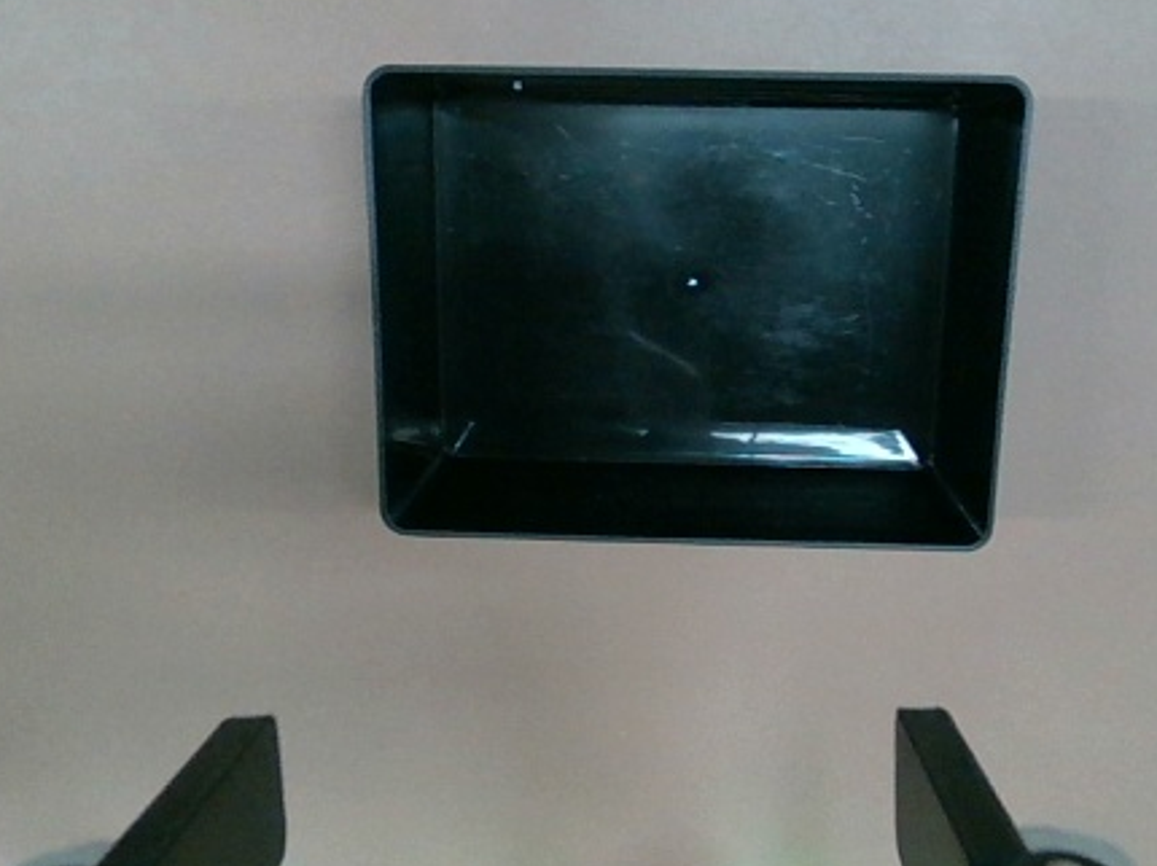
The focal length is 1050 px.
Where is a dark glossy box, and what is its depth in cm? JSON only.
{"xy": [690, 305], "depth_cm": 61.1}
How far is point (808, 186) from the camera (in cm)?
59.3
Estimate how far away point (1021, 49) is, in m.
0.575
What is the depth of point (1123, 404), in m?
0.612
